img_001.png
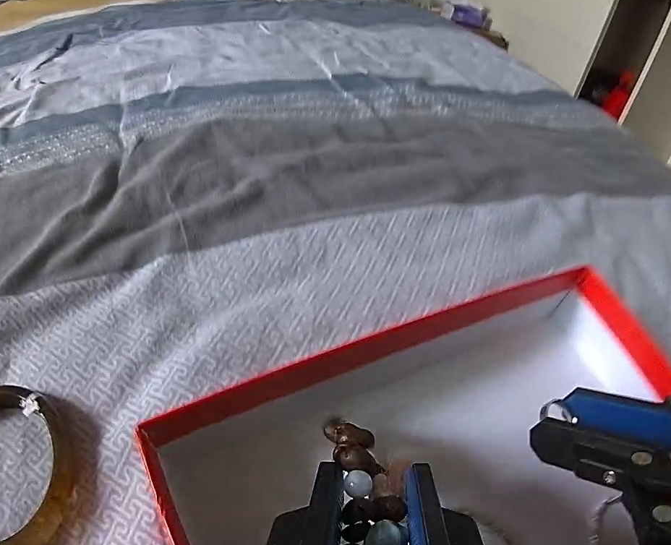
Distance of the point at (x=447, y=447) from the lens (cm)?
It's about 15.7 cm away.
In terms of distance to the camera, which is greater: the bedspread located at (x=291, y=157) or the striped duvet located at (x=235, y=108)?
The striped duvet is further.
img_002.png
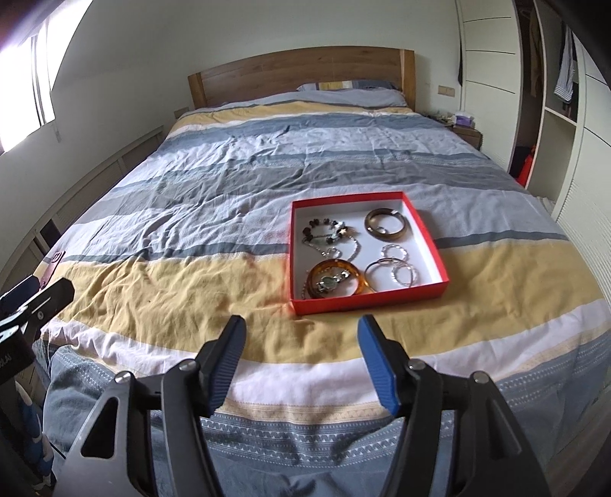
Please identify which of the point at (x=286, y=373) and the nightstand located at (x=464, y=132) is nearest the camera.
The point at (x=286, y=373) is closer to the camera.
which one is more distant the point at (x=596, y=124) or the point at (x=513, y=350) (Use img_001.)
The point at (x=596, y=124), by depth.
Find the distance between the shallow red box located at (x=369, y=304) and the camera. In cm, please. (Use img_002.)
27.1 cm.
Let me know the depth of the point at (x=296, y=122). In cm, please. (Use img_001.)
Looks like 34.7 cm.
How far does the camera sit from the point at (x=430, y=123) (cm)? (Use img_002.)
I'd say 92.1 cm.
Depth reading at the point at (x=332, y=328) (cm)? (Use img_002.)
Looks like 26.8 cm.
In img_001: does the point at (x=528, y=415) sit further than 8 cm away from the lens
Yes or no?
Yes.
